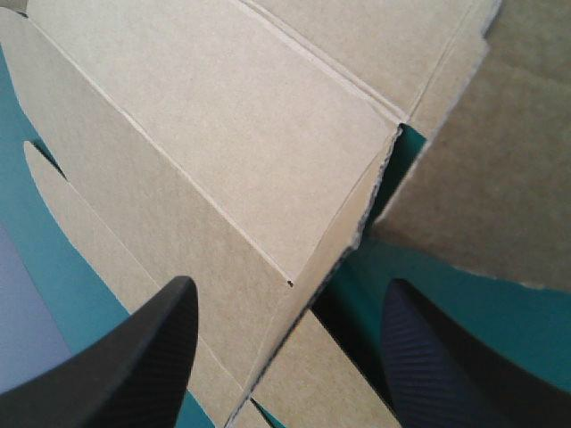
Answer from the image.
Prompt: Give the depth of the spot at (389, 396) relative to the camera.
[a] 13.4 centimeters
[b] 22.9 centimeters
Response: b

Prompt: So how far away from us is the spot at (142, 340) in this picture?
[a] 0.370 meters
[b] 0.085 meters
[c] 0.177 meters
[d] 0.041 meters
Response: b

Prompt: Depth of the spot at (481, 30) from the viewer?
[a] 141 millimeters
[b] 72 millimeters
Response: a

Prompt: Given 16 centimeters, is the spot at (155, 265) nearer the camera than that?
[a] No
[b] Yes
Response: a

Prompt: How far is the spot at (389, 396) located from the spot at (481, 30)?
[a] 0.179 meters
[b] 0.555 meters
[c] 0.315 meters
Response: a

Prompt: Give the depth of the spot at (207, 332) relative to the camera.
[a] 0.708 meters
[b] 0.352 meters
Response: b

